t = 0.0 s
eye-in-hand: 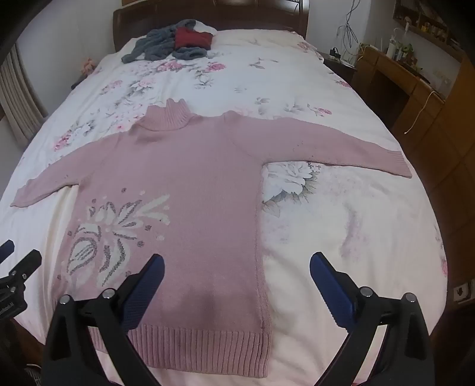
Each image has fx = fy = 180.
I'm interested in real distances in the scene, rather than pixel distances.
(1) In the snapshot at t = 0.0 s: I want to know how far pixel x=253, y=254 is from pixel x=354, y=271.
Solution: About 178 mm
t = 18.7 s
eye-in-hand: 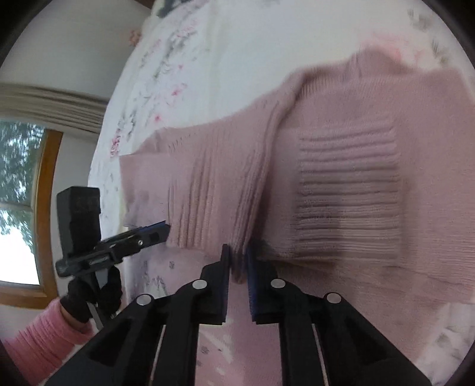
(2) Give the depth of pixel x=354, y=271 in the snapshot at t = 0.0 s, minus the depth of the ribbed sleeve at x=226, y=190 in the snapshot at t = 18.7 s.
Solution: 87 mm
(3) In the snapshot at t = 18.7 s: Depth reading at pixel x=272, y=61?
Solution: About 158 mm
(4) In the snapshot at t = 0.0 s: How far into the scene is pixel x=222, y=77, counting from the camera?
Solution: About 594 mm
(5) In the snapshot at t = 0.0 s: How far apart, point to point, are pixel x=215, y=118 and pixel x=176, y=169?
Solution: About 191 mm
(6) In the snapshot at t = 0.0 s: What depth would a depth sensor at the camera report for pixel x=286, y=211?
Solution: About 303 mm
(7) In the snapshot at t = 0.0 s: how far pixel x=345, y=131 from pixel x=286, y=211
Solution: About 332 mm
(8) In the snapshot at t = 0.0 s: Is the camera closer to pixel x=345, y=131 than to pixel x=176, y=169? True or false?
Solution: False
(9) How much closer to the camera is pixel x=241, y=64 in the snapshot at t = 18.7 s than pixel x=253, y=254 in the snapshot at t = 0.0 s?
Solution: 77 mm
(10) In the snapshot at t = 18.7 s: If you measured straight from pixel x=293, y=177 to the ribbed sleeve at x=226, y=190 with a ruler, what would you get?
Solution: About 61 mm
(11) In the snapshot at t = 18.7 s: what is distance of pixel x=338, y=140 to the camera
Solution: About 102 mm
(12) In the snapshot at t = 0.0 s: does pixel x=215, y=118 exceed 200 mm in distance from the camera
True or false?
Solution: True
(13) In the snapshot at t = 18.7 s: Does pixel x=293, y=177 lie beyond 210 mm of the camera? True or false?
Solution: False
